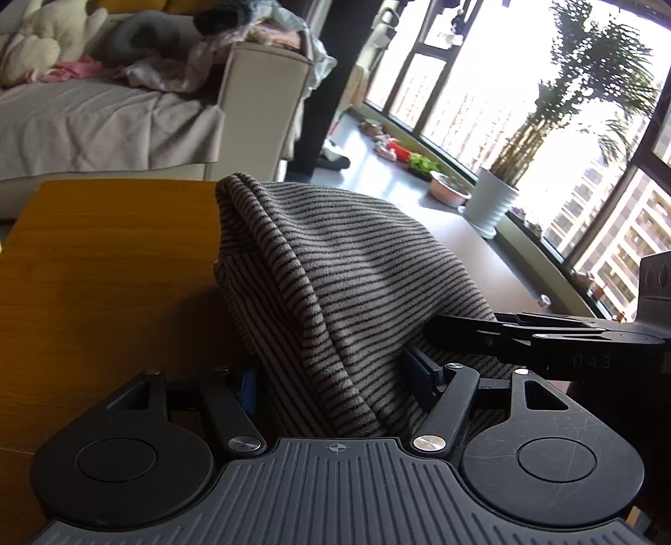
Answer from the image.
Based on this photo, what's the distance between the pale bowl located at x=449, y=189 and the point at x=336, y=68, in feet? Digits only.
4.2
Any idea how far the point at x=416, y=157 is from the white ribbed pot located at x=491, y=201, in feet? Digits only.
3.1
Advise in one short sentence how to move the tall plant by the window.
Hold it by its pot and keep it upright so the stems aren't bent and no soil spills.
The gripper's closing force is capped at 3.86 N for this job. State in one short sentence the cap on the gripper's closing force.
The closing force is capped at 3.86 N.
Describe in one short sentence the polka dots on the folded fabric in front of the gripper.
The fabric has no polka dots; it is patterned with dark and light stripes.
Which has the larger distance to the camera, the point at x=553, y=271 or the pale bowl located at x=449, y=189?
pale bowl located at x=449, y=189
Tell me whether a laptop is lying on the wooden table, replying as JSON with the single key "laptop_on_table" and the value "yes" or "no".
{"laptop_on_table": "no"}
